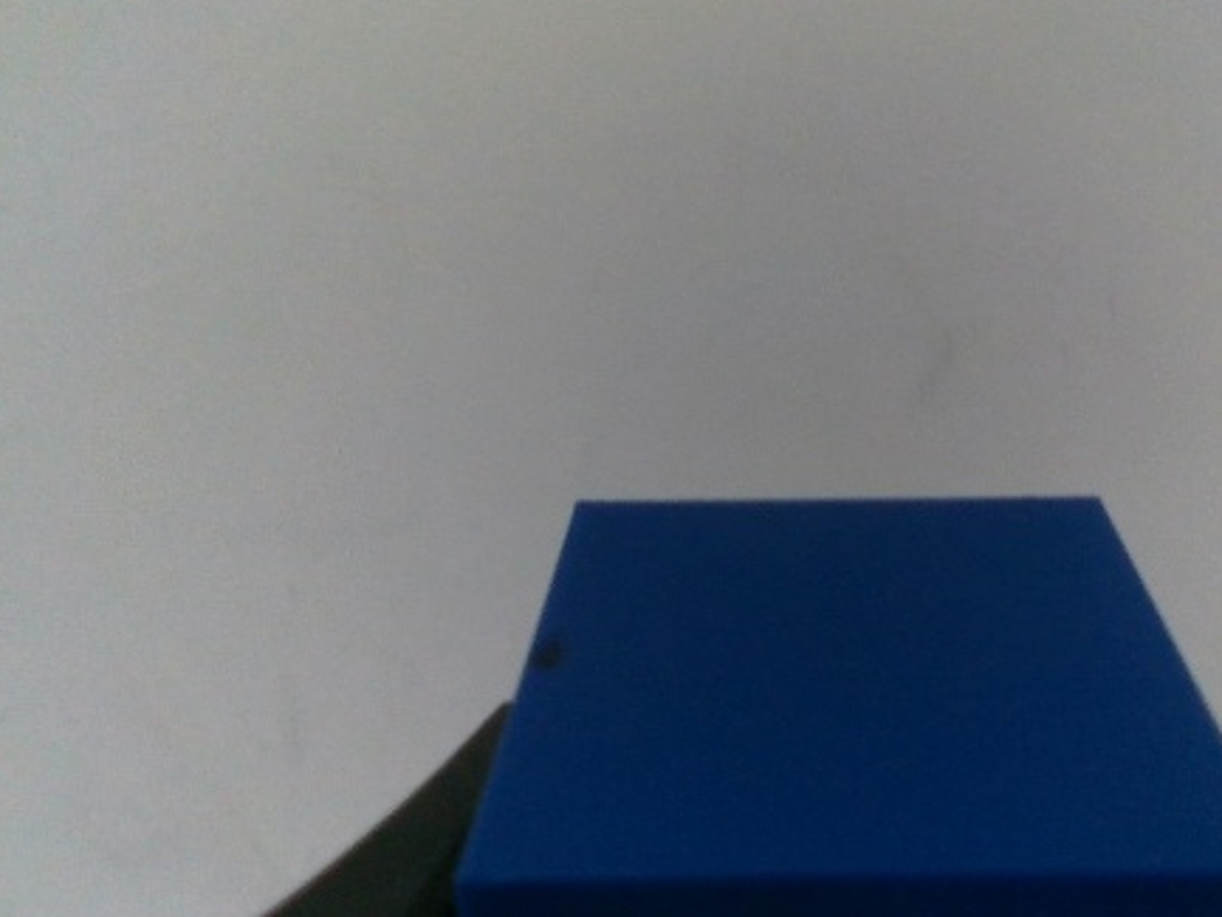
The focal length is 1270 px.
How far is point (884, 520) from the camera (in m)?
0.12
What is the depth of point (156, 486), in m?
0.27
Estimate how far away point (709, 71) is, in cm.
25.5
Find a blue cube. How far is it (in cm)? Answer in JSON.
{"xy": [864, 726], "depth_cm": 9.3}
